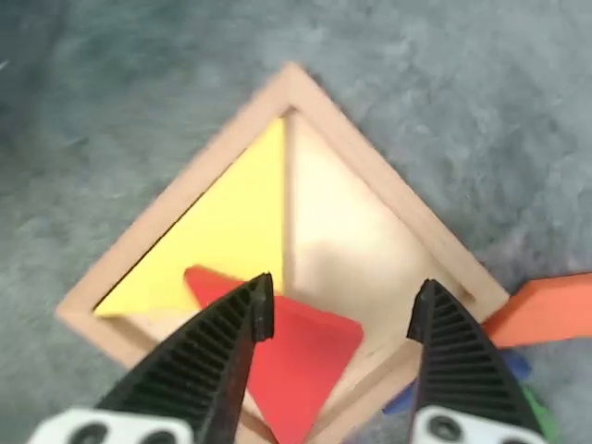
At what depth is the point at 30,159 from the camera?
0.144 meters

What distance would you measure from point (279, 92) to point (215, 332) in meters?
0.079

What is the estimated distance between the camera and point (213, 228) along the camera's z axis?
150 millimetres

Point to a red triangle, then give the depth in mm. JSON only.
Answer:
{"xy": [310, 350], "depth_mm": 164}

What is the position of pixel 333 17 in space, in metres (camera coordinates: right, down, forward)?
(0.013, -0.064, 0.136)

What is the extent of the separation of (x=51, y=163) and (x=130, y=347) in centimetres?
7.3

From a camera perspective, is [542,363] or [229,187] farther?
[542,363]

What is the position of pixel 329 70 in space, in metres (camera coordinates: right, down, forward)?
(0.013, -0.049, 0.140)

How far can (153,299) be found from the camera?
15.7 centimetres

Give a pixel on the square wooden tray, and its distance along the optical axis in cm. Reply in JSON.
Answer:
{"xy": [363, 141], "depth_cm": 14.4}

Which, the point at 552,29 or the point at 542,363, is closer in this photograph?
the point at 552,29

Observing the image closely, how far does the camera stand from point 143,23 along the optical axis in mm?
134

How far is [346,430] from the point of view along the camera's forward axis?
18.5 centimetres

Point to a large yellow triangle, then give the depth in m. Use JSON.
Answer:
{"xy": [227, 242], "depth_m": 0.152}

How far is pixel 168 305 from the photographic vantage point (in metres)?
0.158

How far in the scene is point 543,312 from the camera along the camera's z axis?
0.161 m

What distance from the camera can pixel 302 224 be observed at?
155mm

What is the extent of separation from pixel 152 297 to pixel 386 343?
97mm

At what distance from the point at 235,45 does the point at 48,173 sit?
0.078m
